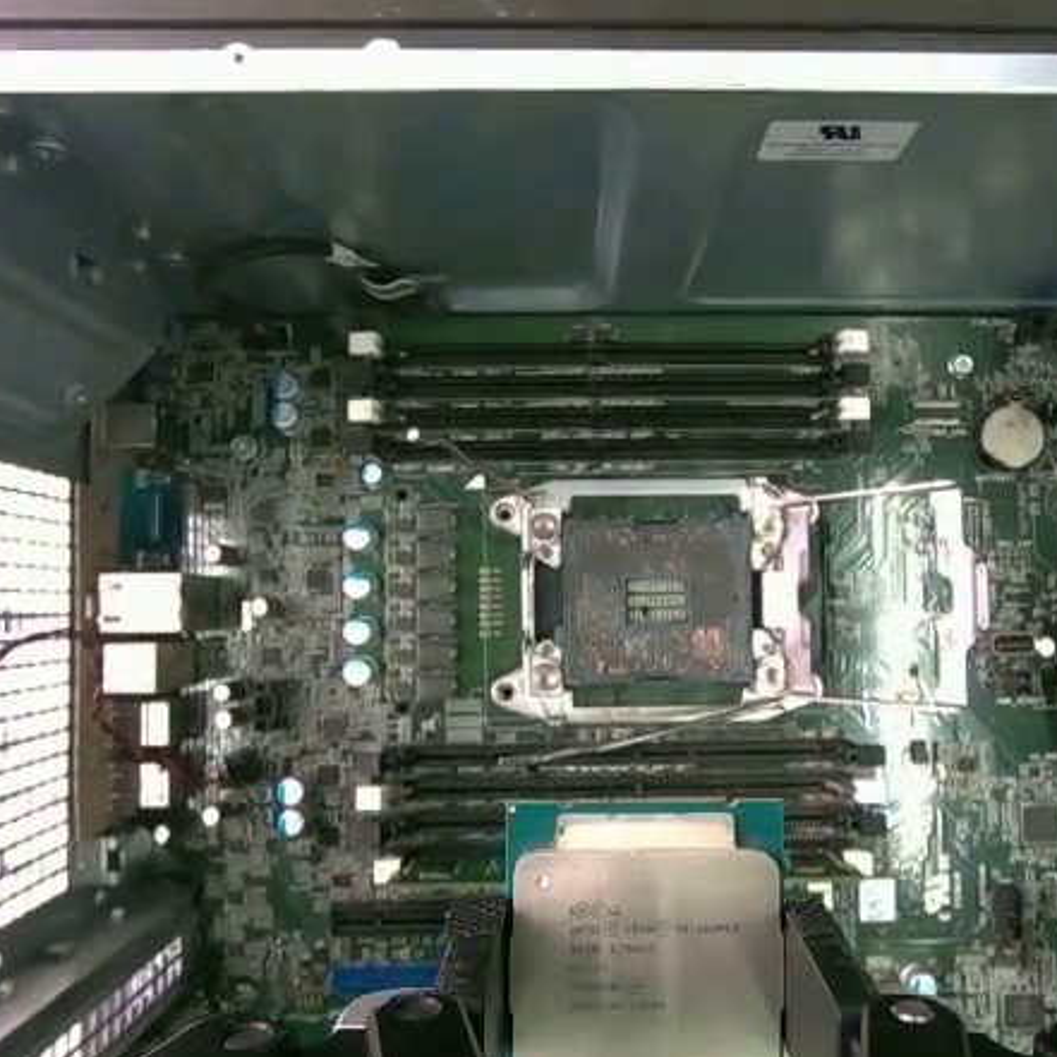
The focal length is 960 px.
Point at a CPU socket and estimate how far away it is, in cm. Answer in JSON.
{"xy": [665, 583], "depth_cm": 29.7}
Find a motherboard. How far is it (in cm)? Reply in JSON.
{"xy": [540, 559], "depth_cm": 29.7}
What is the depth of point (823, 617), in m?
0.300
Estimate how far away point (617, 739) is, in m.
0.295
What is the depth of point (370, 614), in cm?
29.5
